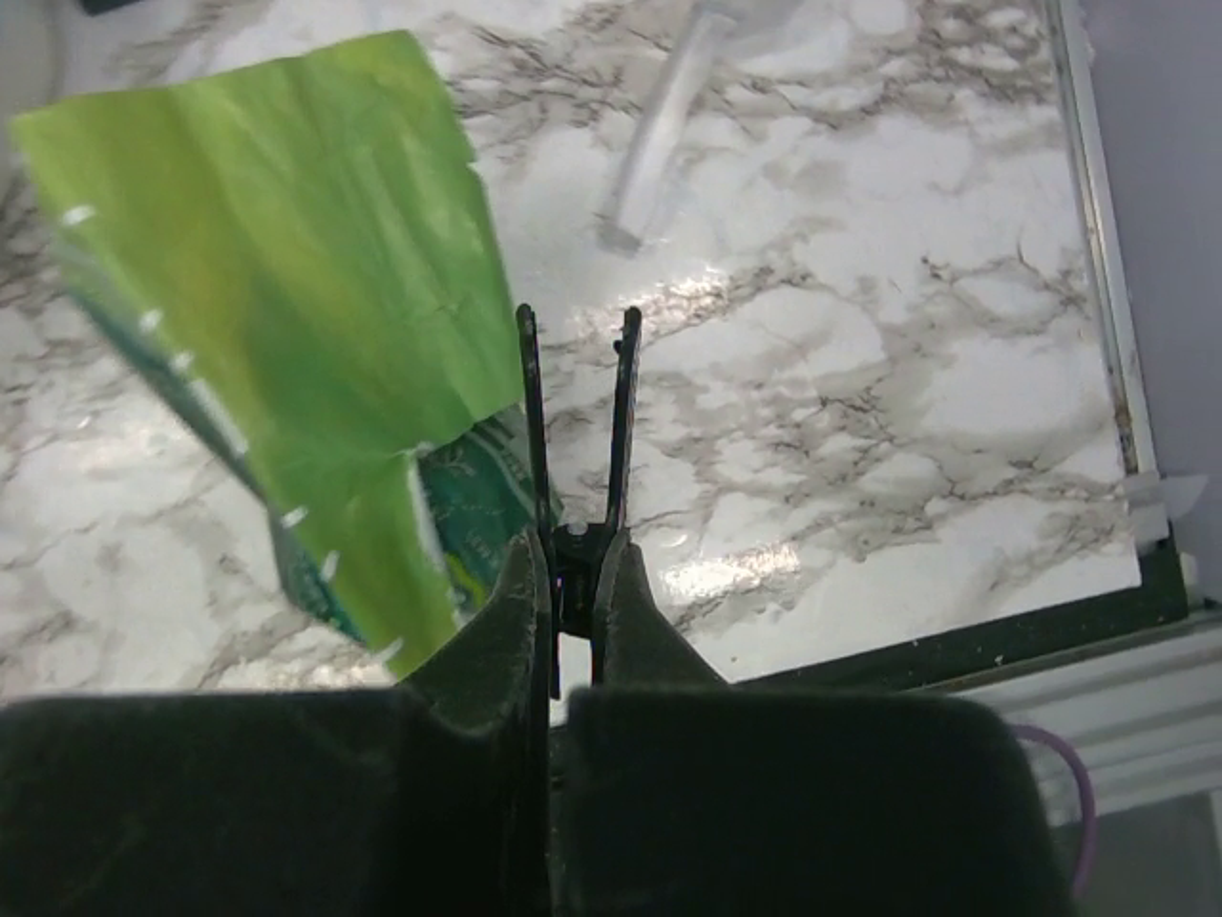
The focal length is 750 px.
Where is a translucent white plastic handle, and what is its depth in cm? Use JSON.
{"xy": [707, 33], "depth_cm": 36.5}
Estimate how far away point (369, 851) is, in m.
0.033
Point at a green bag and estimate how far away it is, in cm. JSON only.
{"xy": [273, 228], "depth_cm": 21.4}
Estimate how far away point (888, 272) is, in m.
0.397
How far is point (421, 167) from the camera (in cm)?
23.7
